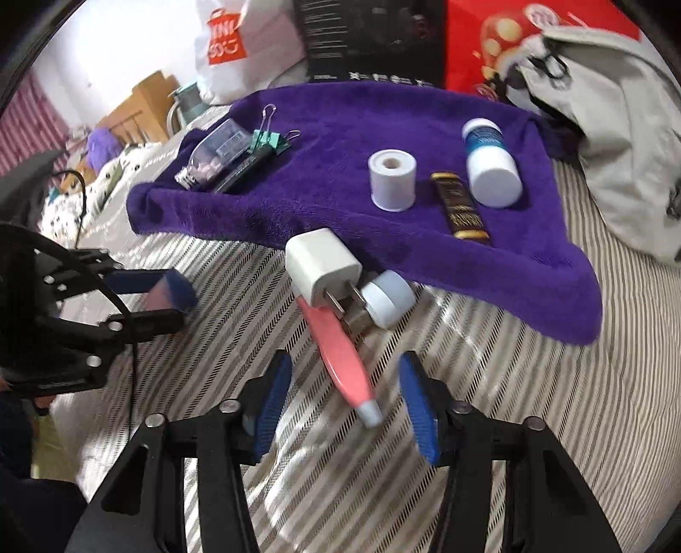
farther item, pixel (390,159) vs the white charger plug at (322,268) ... Pixel (390,159).
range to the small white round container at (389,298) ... 4.8 inches.
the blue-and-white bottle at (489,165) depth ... 5.2 inches.
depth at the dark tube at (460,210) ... 5.7 inches.
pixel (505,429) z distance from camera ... 2.5 inches.
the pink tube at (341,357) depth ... 4.7 inches.
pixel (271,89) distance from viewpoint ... 10.0 inches.
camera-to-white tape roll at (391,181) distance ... 5.6 inches.
